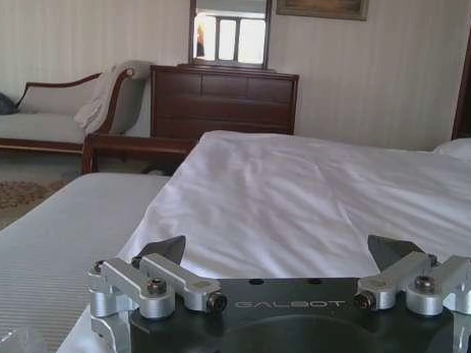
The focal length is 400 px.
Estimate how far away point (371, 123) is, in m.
3.712
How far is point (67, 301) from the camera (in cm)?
79.0
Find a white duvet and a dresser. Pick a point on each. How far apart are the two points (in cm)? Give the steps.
White duvet: at (265, 204), depth ≈ 91.0 cm
Dresser: at (196, 100), depth ≈ 315.9 cm
Offset in the image plane ≈ 71.4 cm
Depth offset = 315.9 - 91.0 = 224.9 cm
Distance = √(offset in the image plane² + depth offset²) = √(71.4² + 224.9²) = 236.0 cm
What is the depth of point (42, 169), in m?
3.120
